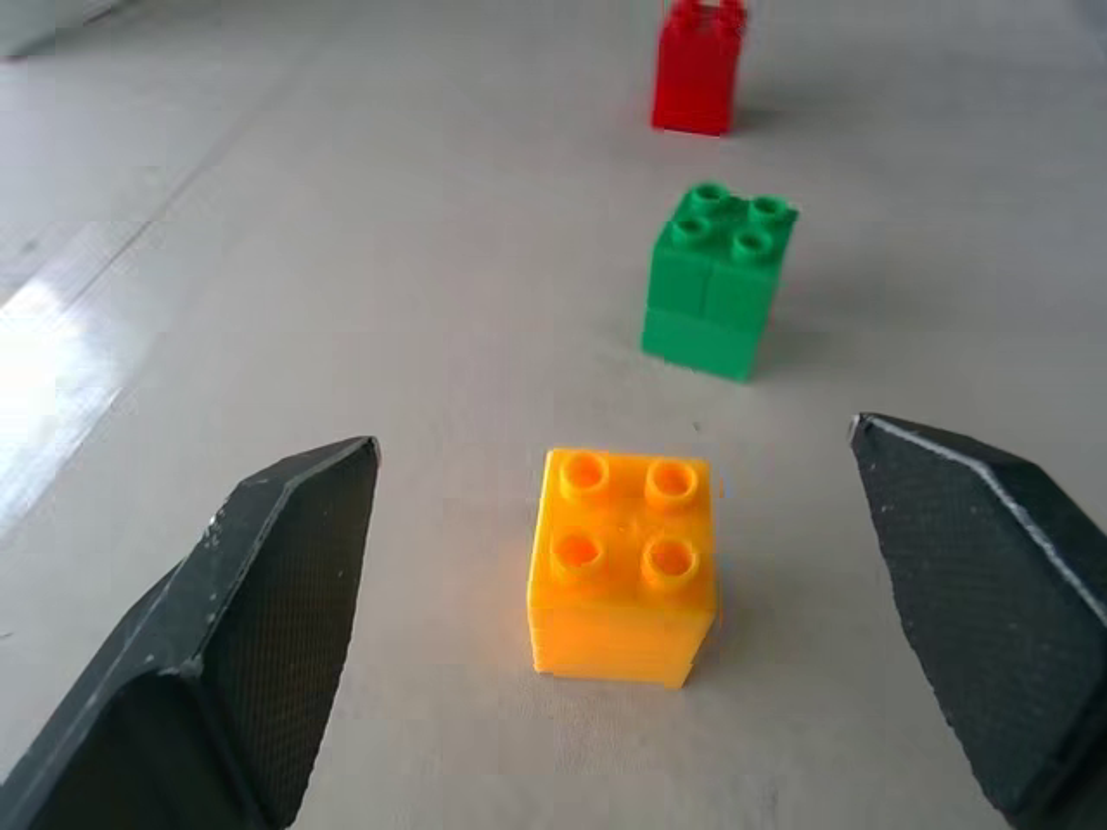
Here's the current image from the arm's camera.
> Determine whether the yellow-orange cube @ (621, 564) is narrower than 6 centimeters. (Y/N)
Y
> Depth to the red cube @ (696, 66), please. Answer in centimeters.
In this image, the depth of the red cube @ (696, 66) is roughly 25.3 centimeters.
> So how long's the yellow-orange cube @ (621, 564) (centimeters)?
The object referred to as the yellow-orange cube @ (621, 564) is roughly 4.4 centimeters long.
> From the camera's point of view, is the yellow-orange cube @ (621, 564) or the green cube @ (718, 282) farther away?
Between the green cube @ (718, 282) and the yellow-orange cube @ (621, 564), the more distant from the lens is the green cube.
